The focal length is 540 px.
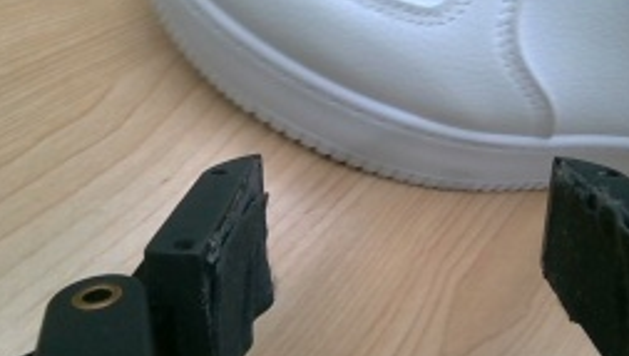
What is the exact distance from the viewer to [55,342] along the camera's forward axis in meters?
0.062

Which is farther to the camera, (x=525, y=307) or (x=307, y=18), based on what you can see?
(x=525, y=307)

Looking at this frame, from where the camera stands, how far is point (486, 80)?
0.145 m

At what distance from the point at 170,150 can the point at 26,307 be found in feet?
0.185

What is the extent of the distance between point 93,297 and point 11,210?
92mm

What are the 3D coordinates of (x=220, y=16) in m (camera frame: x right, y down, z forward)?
(-0.025, -0.044, 0.149)

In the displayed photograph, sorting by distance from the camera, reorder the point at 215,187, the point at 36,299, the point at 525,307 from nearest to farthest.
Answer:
the point at 215,187, the point at 36,299, the point at 525,307

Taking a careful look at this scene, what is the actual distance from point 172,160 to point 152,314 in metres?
0.096

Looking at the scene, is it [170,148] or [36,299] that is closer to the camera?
[36,299]

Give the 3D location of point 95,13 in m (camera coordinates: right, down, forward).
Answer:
(-0.071, -0.054, 0.183)

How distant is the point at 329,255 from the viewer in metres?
0.159

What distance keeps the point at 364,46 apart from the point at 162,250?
0.089m

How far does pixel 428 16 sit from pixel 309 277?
7.9 centimetres

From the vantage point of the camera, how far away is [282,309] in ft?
0.489

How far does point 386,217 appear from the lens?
169mm

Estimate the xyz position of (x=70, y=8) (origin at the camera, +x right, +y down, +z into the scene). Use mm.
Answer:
(-79, -55, 181)

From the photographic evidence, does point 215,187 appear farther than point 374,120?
No

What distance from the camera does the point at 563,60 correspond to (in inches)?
5.63

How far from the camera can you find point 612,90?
14.6 centimetres

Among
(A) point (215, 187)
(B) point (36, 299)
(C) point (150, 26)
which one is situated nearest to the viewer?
(A) point (215, 187)

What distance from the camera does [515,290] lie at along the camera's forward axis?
0.166 metres

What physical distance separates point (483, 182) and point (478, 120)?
0.031 meters

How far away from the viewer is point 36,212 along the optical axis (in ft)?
0.487
